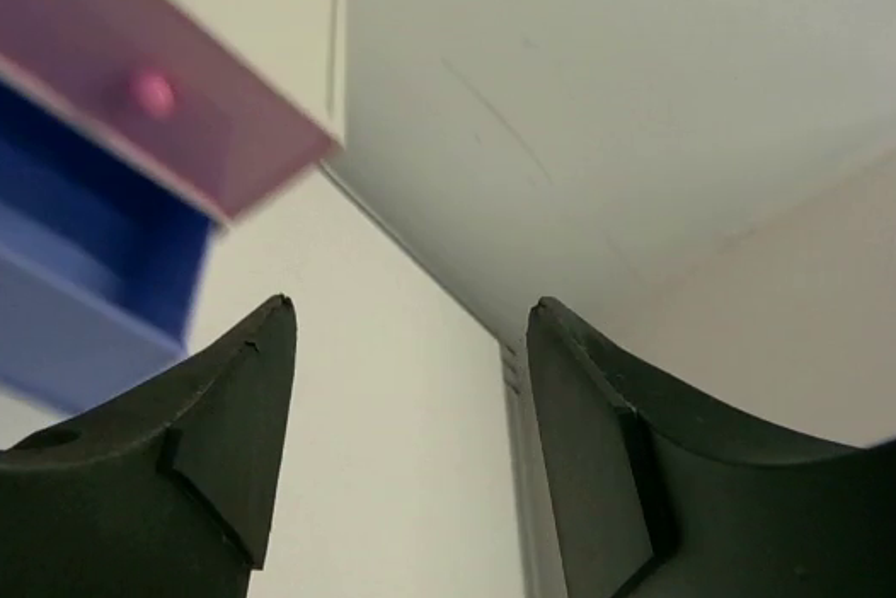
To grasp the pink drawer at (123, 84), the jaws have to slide left.
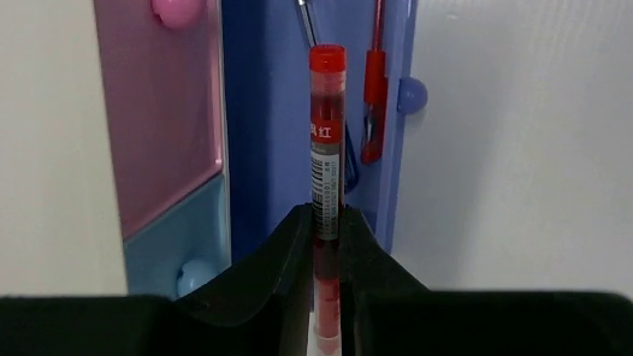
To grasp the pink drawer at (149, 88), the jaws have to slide left.
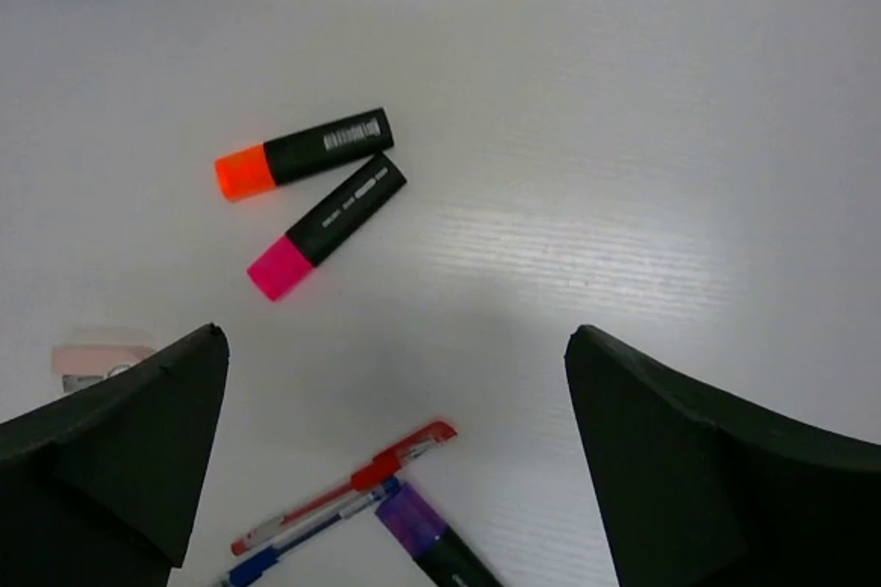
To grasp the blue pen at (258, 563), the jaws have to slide left.
